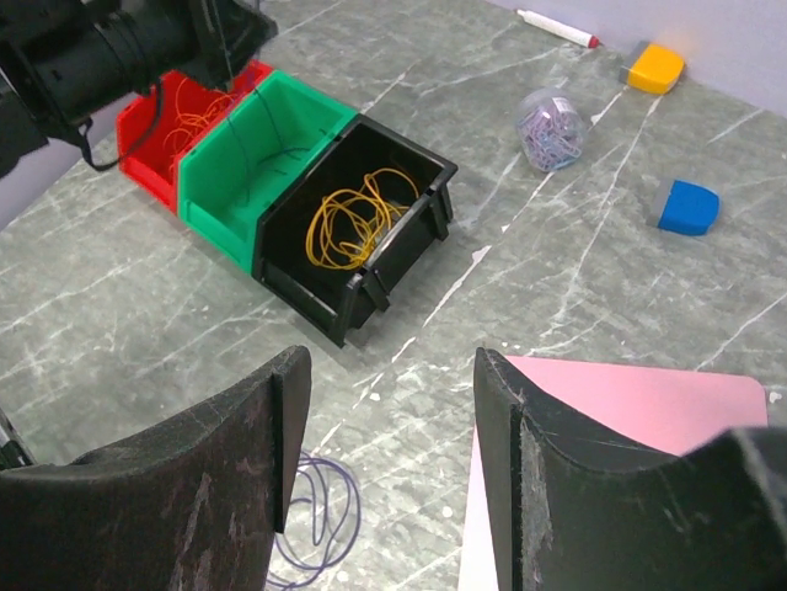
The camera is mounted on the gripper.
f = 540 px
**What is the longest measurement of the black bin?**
approx. 0.182 m

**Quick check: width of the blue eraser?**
approx. 0.054 m

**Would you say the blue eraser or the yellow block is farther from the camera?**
the yellow block

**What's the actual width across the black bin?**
approx. 0.128 m

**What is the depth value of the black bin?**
approx. 0.519 m

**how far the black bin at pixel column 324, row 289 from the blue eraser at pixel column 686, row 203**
approx. 0.339 m

